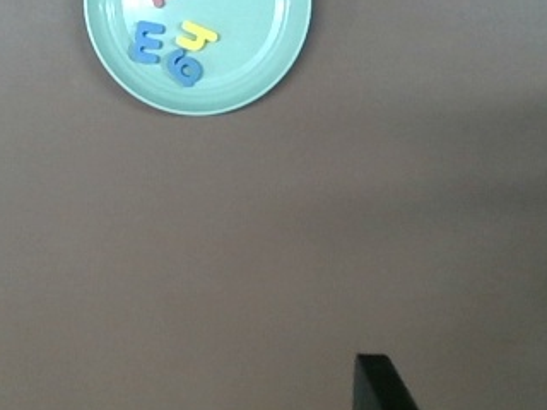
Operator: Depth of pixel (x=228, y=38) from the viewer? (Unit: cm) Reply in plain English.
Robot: The distance between the lens and pixel (x=228, y=38) is 59.3 cm.
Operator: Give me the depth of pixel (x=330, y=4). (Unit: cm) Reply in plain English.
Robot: Pixel (x=330, y=4) lies at roughly 59.9 cm from the camera.
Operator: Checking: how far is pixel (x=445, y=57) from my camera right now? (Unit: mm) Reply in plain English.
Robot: Pixel (x=445, y=57) has a depth from the camera of 621 mm.
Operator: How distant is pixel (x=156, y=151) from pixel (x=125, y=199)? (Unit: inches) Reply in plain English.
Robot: Going straight from pixel (x=125, y=199) to pixel (x=156, y=151) covers 2.2 in.
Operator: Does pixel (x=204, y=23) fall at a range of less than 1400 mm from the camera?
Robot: Yes
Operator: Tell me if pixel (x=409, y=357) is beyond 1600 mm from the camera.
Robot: No
